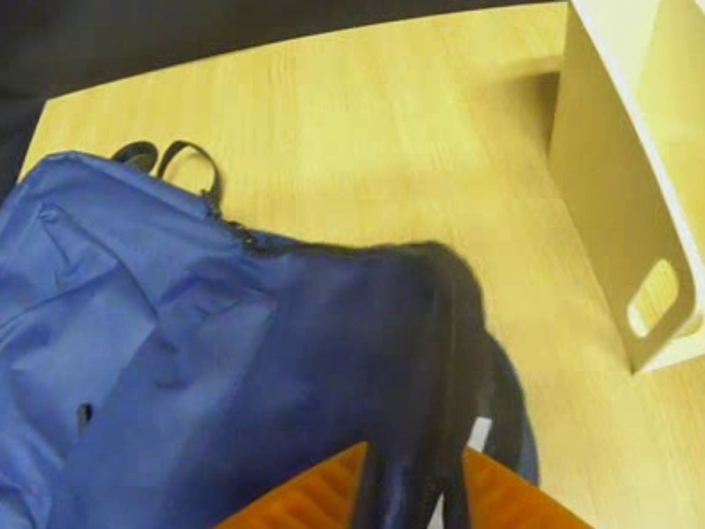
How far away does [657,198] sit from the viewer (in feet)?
0.863

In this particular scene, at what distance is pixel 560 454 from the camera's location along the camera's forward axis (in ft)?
1.099

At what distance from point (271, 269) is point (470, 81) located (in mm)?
329

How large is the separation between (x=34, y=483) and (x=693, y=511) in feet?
1.315

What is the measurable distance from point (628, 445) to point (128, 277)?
33.4cm

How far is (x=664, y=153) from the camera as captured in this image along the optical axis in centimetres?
40.4

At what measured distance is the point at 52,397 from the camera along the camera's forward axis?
0.288 meters

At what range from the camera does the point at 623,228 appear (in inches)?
12.72

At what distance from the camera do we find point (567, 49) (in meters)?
0.338

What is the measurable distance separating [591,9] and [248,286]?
29.9 cm

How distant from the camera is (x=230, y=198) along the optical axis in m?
0.491

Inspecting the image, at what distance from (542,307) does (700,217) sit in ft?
0.478

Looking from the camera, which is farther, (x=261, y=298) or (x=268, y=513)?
(x=261, y=298)

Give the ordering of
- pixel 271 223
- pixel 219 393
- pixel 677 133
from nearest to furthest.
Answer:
pixel 219 393
pixel 677 133
pixel 271 223

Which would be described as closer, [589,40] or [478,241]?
[589,40]

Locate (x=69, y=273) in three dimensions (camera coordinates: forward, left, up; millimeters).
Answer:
(319, 172, -8)

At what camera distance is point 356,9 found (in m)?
0.534

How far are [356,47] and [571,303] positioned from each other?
0.373 meters

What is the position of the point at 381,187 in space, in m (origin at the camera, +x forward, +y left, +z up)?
(0.470, -0.023, 0.072)

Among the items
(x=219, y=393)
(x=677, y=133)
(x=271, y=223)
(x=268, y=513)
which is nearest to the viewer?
(x=268, y=513)

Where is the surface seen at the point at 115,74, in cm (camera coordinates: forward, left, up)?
(58.5, 27.6, 24.0)

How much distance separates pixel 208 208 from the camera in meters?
0.338

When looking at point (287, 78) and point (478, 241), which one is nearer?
point (478, 241)
